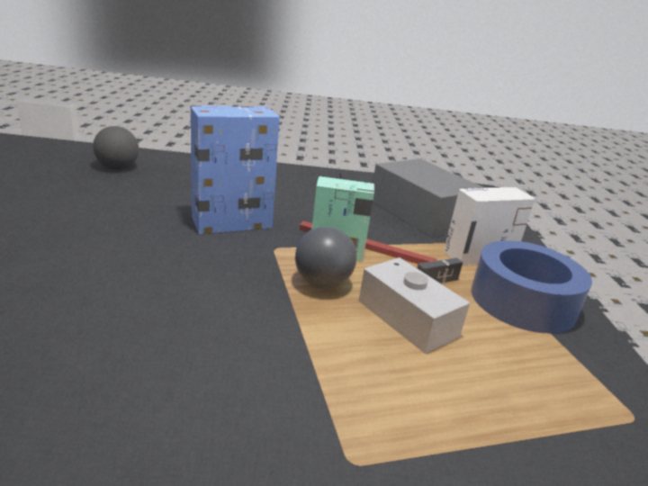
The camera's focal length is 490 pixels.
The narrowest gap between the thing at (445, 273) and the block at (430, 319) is 3.0 cm.
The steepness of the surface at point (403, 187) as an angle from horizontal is 90 deg.
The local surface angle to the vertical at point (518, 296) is 0 deg.
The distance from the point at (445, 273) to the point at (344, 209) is 13.8 cm.
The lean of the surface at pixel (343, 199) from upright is 0 deg.
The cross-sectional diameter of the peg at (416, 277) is 2.4 cm.
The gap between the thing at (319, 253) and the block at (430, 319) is 1.4 cm.
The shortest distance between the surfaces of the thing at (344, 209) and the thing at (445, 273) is 6.8 cm.
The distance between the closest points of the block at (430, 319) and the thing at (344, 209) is 6.3 cm.
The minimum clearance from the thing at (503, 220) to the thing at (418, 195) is 4.0 cm.
